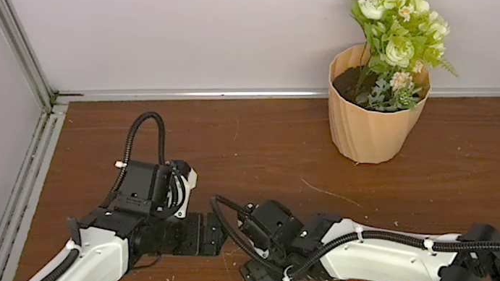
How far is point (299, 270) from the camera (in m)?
0.67
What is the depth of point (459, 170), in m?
1.11
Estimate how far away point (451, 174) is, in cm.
109.3
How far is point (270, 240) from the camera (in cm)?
72.9
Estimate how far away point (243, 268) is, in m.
0.85
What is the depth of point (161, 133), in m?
0.79
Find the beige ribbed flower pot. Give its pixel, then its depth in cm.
(363, 135), 100.3 cm
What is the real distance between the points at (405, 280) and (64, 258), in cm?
36.9
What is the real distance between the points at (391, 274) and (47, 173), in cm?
80.3
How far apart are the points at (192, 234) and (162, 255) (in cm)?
5.4
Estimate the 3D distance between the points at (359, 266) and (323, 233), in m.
0.07
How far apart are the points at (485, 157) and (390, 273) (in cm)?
65.4
